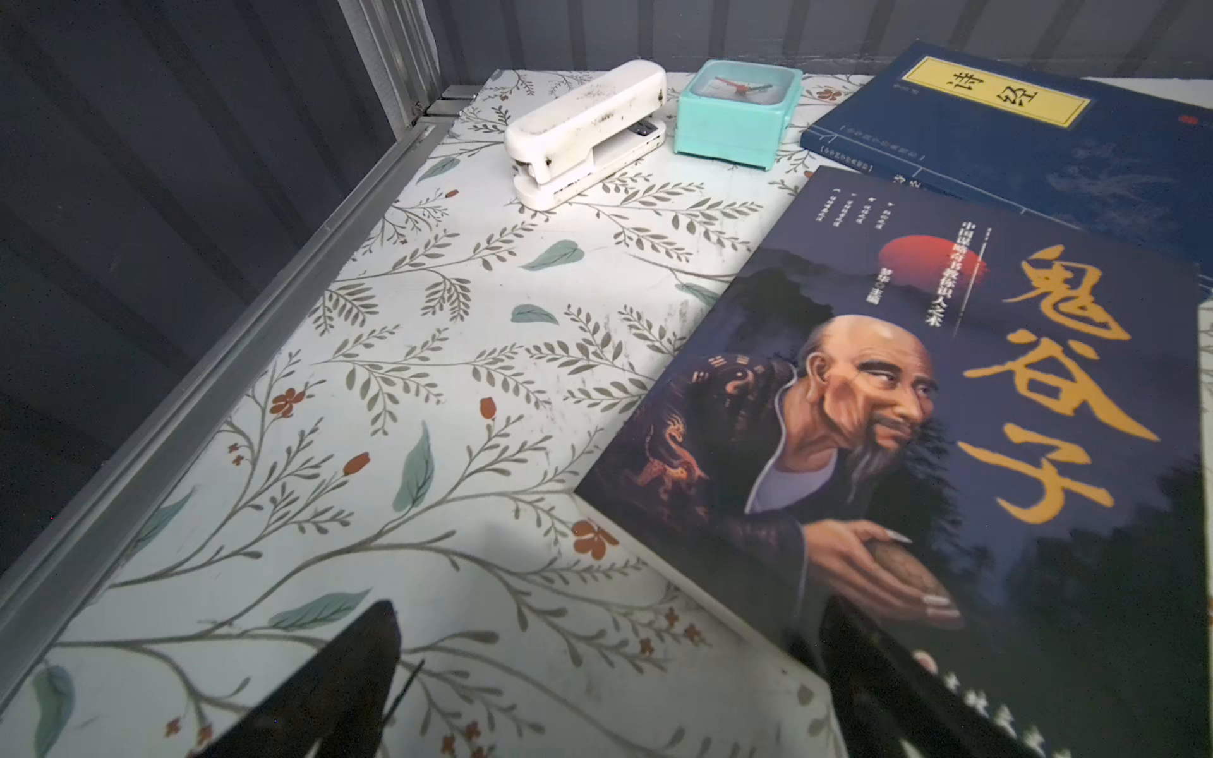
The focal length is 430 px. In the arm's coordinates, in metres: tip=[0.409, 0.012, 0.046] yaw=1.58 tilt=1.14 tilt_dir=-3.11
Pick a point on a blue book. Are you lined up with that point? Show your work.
Blue book: at (1084, 153)
Going straight down, the gripper lands at: (613, 644)
Gap right in the picture ~ 0.246 m
Gap up in the picture ~ 0.201 m
Picture right, in the arm's axes = (cos(yaw), sin(yaw)) = (cos(1.58), sin(1.58)) = (-0.009, 1.000)
Picture up, in the arm's axes = (-sin(yaw), cos(yaw)) = (-1.000, -0.009)
Move = gap right * picture right + gap up * picture up = 0.246 * (-0.009, 1.000) + 0.201 * (-1.000, -0.009) = (-0.203, 0.244) m
New position = tip + move = (0.409, 0.012) + (-0.203, 0.244) = (0.206, 0.256) m
Length of the move = sqrt((-0.203)**2 + 0.244**2) = 0.317 m
Lined up (within 0.02 m)? 0.317 >= 0.02, so no
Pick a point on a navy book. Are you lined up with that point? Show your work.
Navy book: at (911, 435)
Going straight down, the gripper lands at: (613, 644)
Gap right in the picture ~ 0.095 m
Gap up in the picture ~ 0.051 m
Picture right, in the arm's axes = (cos(yaw), sin(yaw)) = (cos(1.58), sin(1.58)) = (-0.009, 1.000)
Picture up, in the arm's axes = (-sin(yaw), cos(yaw)) = (-1.000, -0.009)
Move = gap right * picture right + gap up * picture up = 0.095 * (-0.009, 1.000) + 0.051 * (-1.000, -0.009) = (-0.052, 0.095) m
New position = tip + move = (0.409, 0.012) + (-0.052, 0.095) = (0.357, 0.107) m
Length of the move = sqrt((-0.052)**2 + 0.095**2) = 0.108 m
Lined up (within 0.02 m)? 0.108 >= 0.02, so no
